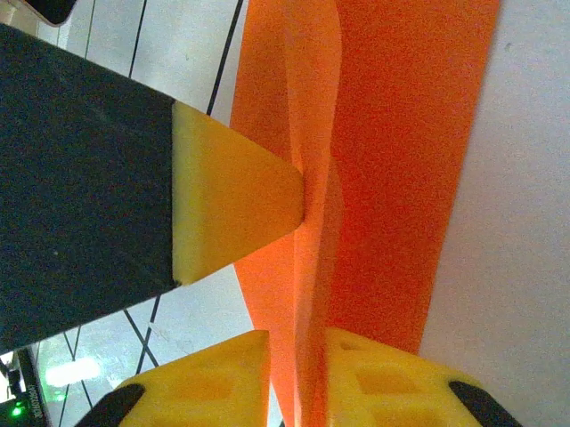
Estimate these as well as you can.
[INFO] nearest to cam (the spot at (339, 140)|the spot at (541, 20)): the spot at (541, 20)
[INFO] nearest to cam (the spot at (527, 98)|the spot at (143, 35)): the spot at (527, 98)
[INFO] nearest to cam (the spot at (193, 70)|the spot at (367, 261)): the spot at (367, 261)
